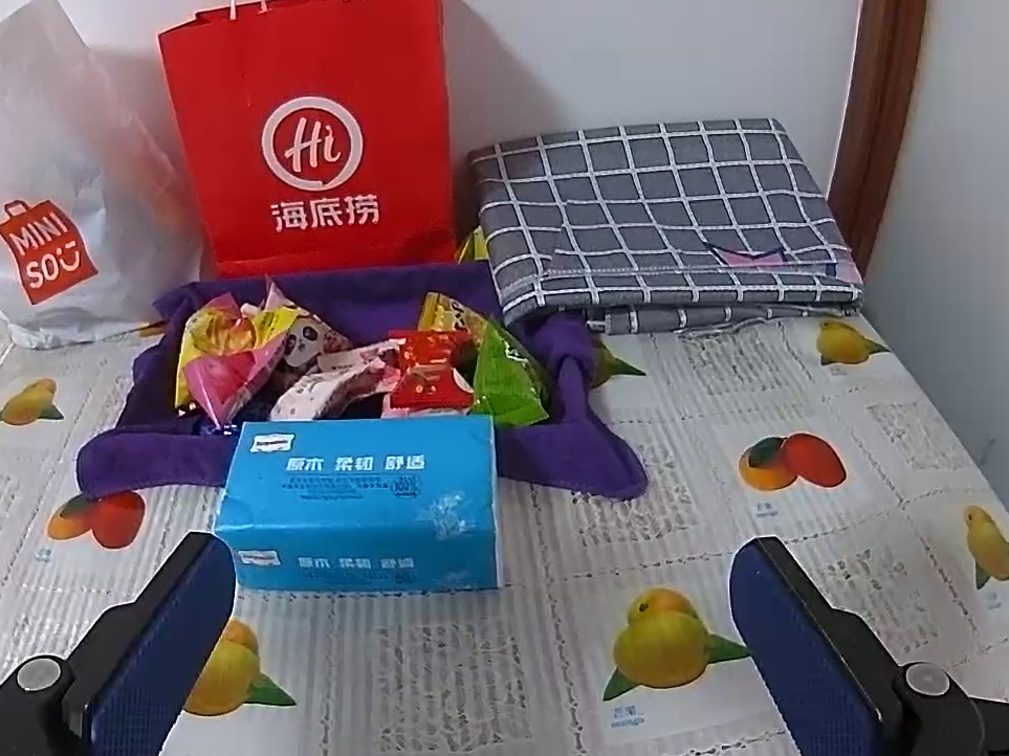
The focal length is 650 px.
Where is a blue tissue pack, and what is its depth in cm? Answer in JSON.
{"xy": [327, 507], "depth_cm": 32.7}
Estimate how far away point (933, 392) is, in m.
0.591
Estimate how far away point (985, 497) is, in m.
0.360
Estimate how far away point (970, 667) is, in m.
0.265
